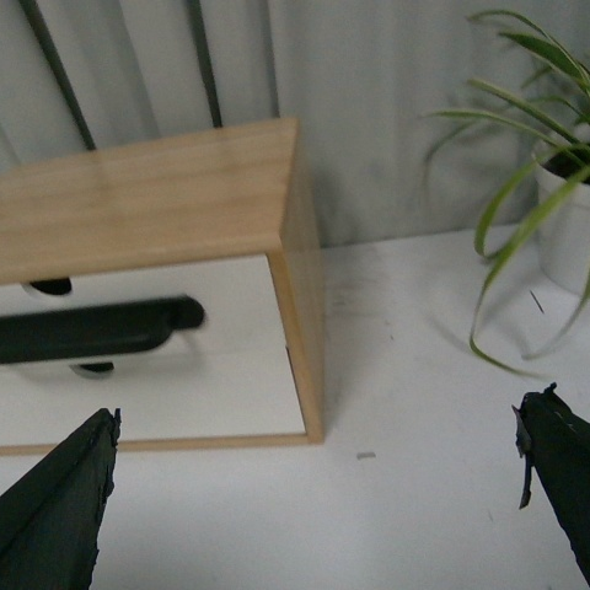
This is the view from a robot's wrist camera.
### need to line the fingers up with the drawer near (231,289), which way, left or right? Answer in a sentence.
To grasp the drawer near (231,289), the jaws have to slide left.

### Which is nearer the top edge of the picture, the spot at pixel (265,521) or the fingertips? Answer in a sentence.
The fingertips are closer to the top edge than the spot at pixel (265,521).

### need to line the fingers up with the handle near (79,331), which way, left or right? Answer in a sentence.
To grasp the handle near (79,331), the jaws have to slide left.

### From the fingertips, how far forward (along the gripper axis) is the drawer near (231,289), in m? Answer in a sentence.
The drawer near (231,289) lies ahead of the gripper tips, along the gripper axis, by 0.198 meters.

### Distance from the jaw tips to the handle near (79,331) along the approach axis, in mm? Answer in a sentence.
Moving straight along its axis, the tool tip reaches the level of the handle near (79,331) after 197 millimeters.

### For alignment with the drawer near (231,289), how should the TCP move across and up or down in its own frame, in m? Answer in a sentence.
The sideways and vertical offset from the gripper's axis to the drawer near (231,289) is 0.024 meters to the left and 0.080 meters down.

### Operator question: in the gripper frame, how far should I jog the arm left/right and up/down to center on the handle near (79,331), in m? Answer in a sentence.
To center the handle near (79,331) on the tool axis, the gripper moves 0.127 meters to the left and 0.112 meters down.

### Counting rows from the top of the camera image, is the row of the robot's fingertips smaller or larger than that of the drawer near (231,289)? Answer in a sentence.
The row number is larger for the robot's fingertips.

